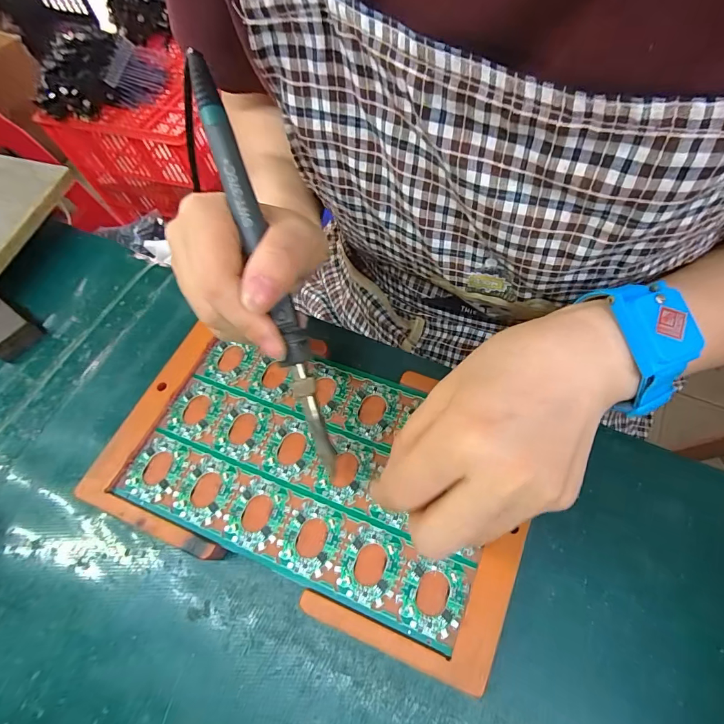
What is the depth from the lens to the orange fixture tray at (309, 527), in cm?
22.0
